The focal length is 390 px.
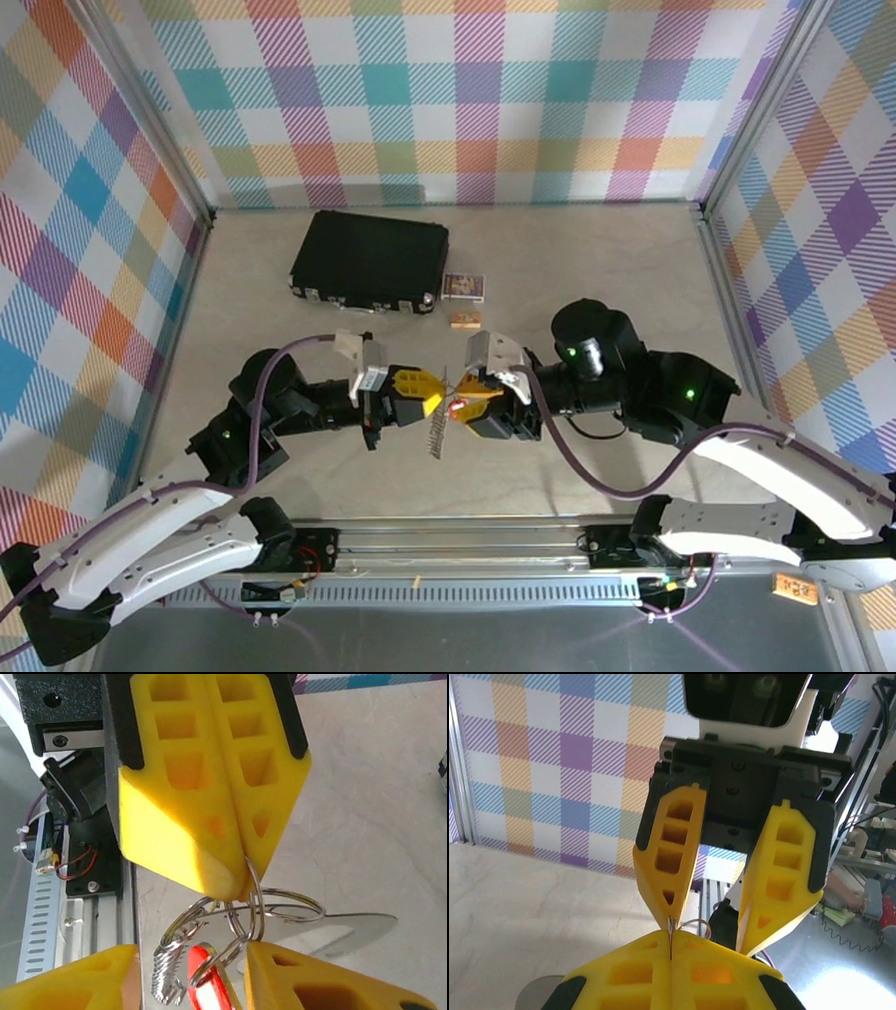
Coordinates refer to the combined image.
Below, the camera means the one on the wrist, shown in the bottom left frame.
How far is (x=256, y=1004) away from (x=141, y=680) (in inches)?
3.08

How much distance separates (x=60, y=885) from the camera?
479 mm

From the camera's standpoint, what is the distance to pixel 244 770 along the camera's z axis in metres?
0.10

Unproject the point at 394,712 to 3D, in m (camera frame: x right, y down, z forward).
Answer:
(0.296, -0.225, 0.694)

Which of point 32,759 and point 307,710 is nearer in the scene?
point 32,759

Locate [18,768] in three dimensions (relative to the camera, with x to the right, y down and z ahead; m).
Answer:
(-0.328, -0.117, 0.590)

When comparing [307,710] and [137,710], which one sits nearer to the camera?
[137,710]

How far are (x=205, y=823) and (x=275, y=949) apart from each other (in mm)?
31

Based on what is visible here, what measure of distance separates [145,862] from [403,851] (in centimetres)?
49.4

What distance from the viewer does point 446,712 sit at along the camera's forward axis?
27.44 inches

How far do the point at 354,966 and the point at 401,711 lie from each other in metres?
0.47

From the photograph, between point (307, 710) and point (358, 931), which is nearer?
point (358, 931)

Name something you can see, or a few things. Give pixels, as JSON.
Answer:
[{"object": "keyring", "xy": [214, 1007]}]

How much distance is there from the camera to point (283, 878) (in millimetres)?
501

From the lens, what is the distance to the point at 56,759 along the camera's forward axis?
0.39m

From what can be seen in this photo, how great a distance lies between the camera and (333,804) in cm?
57.3

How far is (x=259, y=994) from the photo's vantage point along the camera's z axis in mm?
78

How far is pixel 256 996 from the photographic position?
0.08 metres
